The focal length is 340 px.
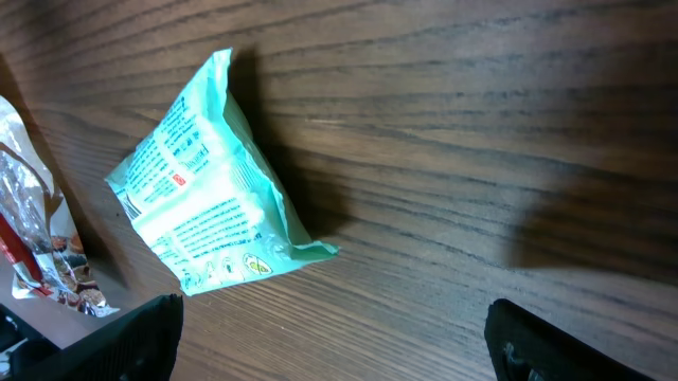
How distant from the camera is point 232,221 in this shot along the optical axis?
127 mm

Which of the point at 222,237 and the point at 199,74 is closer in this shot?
the point at 199,74

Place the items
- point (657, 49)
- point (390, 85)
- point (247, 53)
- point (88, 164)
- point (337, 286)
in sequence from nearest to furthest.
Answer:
point (657, 49) → point (390, 85) → point (247, 53) → point (337, 286) → point (88, 164)

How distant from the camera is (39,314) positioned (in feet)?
1.778

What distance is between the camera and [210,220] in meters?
0.134

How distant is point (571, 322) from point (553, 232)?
0.032 meters

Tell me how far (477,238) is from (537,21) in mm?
61

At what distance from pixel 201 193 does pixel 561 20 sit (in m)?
0.120

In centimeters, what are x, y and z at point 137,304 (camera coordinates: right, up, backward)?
(-16.8, -9.7, -28.8)

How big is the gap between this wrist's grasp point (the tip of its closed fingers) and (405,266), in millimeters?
40

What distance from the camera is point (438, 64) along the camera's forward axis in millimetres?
90

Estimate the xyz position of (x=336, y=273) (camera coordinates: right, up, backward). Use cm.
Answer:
(0.0, -3.6, -14.6)

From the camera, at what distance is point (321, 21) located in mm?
101

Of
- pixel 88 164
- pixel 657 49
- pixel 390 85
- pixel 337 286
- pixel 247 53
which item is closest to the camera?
pixel 657 49

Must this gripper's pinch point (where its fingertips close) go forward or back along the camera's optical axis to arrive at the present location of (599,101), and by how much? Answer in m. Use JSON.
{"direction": "back", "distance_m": 0.018}

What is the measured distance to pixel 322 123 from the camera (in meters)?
0.116

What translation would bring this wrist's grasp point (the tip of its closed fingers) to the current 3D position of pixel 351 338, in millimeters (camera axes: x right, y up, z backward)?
(7, -35, -65)

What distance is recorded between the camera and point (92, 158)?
8.31 inches

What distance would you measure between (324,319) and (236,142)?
0.098m

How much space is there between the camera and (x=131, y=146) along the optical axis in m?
0.184

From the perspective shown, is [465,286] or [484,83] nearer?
[484,83]

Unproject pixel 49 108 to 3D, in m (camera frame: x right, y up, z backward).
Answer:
(-0.178, 0.050, -0.211)

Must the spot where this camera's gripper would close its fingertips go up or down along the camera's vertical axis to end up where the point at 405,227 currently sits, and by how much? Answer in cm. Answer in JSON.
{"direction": "up", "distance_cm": 2.2}

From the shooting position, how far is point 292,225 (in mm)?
119

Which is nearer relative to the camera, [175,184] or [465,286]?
[465,286]

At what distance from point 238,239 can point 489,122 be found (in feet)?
0.309

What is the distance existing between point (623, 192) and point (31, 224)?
0.340 meters
